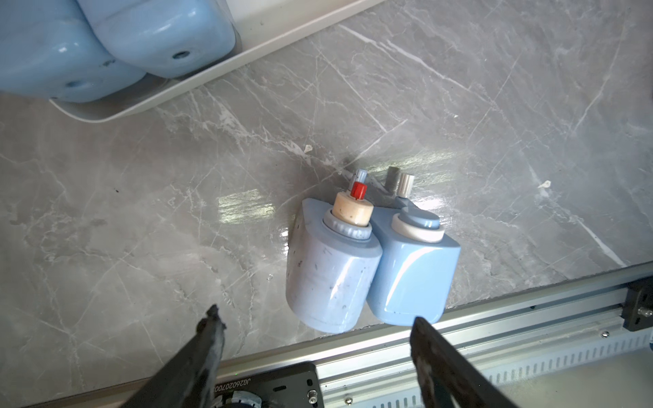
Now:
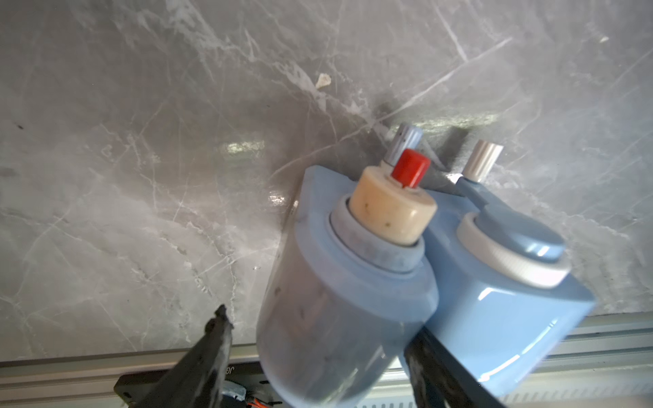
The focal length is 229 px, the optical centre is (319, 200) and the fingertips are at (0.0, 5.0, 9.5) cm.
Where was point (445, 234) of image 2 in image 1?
[385, 227]
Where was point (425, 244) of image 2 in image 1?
[372, 227]
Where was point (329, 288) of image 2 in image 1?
[328, 248]
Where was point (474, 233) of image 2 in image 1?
[397, 222]
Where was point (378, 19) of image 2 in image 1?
[335, 116]
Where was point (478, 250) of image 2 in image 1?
[399, 229]
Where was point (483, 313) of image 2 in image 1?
[402, 256]
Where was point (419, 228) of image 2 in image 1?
[367, 217]
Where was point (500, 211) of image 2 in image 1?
[410, 209]
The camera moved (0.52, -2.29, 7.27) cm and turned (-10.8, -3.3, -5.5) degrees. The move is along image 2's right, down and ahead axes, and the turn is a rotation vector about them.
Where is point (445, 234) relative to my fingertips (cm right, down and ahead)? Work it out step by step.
In image 1: (385, 227)
Lens distortion: small
With the camera's turn undone = (385, 227) rotated by (10.8, 3.3, 5.5) degrees = (398, 191)
Shift in x = 398 - 445 = -47 px
Pixels from centre = 398 - 319 = 79 px
Depth = (focal length * move right - pixels from centre * move ahead) / shift = (229 * 0.52 - 79 * 7.27) / (-47) = (119.08 - 574.33) / (-47) = -455.25 / (-47) = 9.7 cm
Right of the camera = (x - centre x) * depth / focal length = (445 - 319) * 9.7 / 229 = 5.3 cm
Down from the camera = (y - centre y) * depth / focal length = (234 - 200) * 9.7 / 229 = 1.4 cm
Offset = (right, down, depth) - fingertips = (5.3, 1.4, 9.7) - (0.0, 5.0, 9.5) = (5.3, -3.6, 0.2) cm
If I closed now, would that point be between the fingertips? no
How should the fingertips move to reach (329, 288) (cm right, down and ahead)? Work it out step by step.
In image 1: (328, 248)
Lens distortion: small
With the camera's turn undone = (328, 248) rotated by (10.8, 3.3, 5.5) degrees = (338, 206)
Shift in y = 206 - 288 = -82 px
Pixels from centre = 206 - 200 = 6 px
Depth = (focal length * move down - pixels from centre * move ahead) / shift = (229 * (-2.29) - 6 * 7.27) / (-82) = (-524.41 - 43.62) / (-82) = -568.03 / (-82) = 6.9 cm
Right of the camera: about 0.3 cm
Down from the camera: about 2.5 cm
Offset = (right, down, depth) - fingertips = (0.3, 2.5, 6.9) - (0.0, 5.0, 9.5) = (0.3, -2.5, -2.6) cm
If I closed now, would that point be between the fingertips? no
